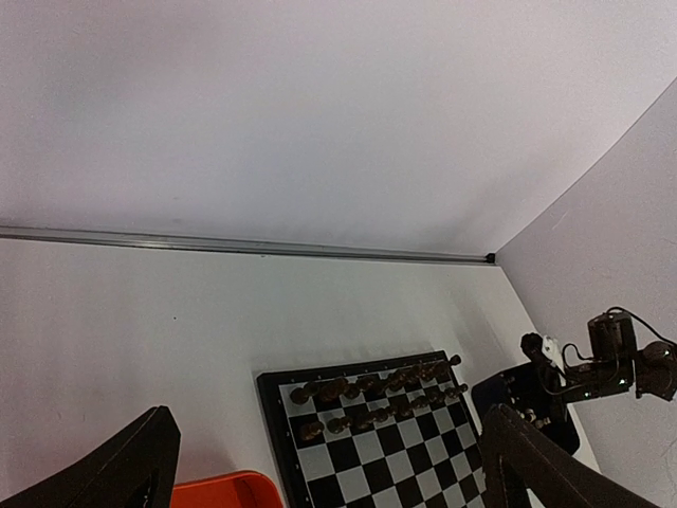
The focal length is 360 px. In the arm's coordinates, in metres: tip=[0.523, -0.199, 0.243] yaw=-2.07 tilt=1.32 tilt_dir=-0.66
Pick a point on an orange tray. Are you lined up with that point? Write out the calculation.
Orange tray: at (248, 489)
Spot straight below the gripper: (193, 490)
Gap right in the picture ≈ 0.056 m
Gap up in the picture ≈ 0.017 m
Picture right, in the arm's axes = (cos(yaw), sin(yaw)) = (cos(-2.07), sin(-2.07)) = (-0.479, -0.878)
Picture up, in the arm's axes = (-sin(yaw), cos(yaw)) = (0.878, -0.479)
Move = gap right * picture right + gap up * picture up = 0.056 * (-0.479, -0.878) + 0.017 * (0.878, -0.479) = (-0.012, -0.057) m
Goal = tip + move = (0.523, -0.199) + (-0.012, -0.057) = (0.511, -0.256) m
Distance to move = sqrt((-0.012)^2 + (-0.057)^2) = 0.058 m
Lined up (within 0.02 m)? 0.058 >= 0.02, so no
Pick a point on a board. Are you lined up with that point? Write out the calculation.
Board: at (419, 459)
Spot straight below the gripper: (193, 490)
Gap right in the picture ≈ 0.244 m
Gap up in the picture ≈ 0.064 m
Picture right, in the arm's axes = (cos(yaw), sin(yaw)) = (cos(-2.07), sin(-2.07)) = (-0.479, -0.878)
Picture up, in the arm's axes = (-sin(yaw), cos(yaw)) = (0.878, -0.479)
Move = gap right * picture right + gap up * picture up = 0.244 * (-0.479, -0.878) + 0.064 * (0.878, -0.479) = (-0.061, -0.245) m
Goal = tip + move = (0.523, -0.199) + (-0.061, -0.245) = (0.462, -0.444) m
Distance to move = sqrt((-0.061)^2 + (-0.245)^2) = 0.252 m
Lined up (within 0.02 m)? 0.252 >= 0.02, so no
